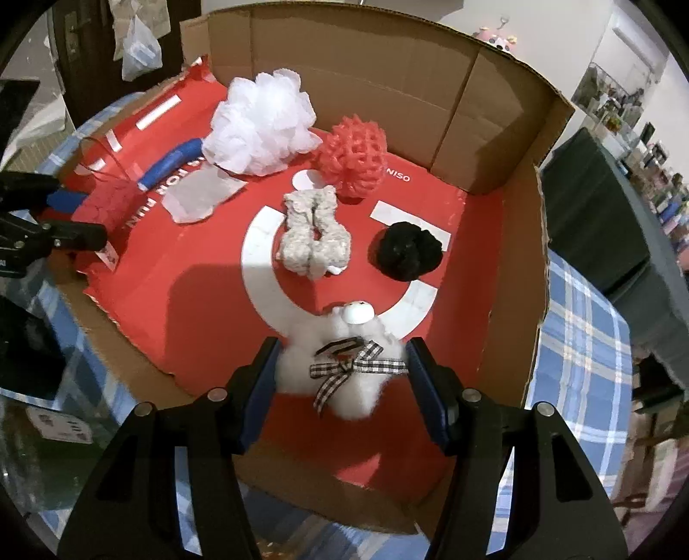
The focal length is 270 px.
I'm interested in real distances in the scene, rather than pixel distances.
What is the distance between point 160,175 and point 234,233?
0.11 meters

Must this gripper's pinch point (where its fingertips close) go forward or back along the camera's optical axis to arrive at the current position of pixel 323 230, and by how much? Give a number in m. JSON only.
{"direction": "forward", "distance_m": 0.026}

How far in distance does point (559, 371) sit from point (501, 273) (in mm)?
117

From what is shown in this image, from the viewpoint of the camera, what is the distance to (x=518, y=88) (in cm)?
12.8

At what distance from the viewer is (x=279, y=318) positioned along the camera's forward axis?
6.03 inches

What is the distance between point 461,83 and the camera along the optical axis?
15.1cm

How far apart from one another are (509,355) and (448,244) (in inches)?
4.58

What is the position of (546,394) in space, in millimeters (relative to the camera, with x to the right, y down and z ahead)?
(160, 94, 146)

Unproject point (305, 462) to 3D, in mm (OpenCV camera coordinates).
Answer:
(-19, 97, 112)

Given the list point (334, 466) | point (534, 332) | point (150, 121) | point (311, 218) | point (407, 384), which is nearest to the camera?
point (534, 332)

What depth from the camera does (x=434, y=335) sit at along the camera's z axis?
0.518 ft

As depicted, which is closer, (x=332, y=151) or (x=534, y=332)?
(x=534, y=332)

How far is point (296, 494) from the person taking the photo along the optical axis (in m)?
0.08

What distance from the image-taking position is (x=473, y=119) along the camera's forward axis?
17.0 cm

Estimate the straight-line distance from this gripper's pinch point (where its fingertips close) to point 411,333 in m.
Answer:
0.05

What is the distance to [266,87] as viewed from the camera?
0.16 metres

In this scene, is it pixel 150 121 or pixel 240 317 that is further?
pixel 150 121

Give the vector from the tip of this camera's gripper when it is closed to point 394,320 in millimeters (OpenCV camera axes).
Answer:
(32, -8, 33)

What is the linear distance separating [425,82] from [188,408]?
0.823 feet

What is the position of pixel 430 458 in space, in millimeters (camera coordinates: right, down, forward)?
(48, 100, 114)

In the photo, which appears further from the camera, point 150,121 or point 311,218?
point 150,121

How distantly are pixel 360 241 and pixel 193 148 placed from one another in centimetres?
18.2

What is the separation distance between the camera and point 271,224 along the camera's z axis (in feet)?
0.60

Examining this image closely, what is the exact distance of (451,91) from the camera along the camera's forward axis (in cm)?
16.1

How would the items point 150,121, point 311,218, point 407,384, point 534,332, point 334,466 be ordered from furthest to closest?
point 150,121, point 311,218, point 407,384, point 334,466, point 534,332

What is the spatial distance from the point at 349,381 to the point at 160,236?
0.17 m

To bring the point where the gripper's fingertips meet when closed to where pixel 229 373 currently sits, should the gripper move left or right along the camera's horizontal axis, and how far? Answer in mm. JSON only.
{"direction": "left", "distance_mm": 64}
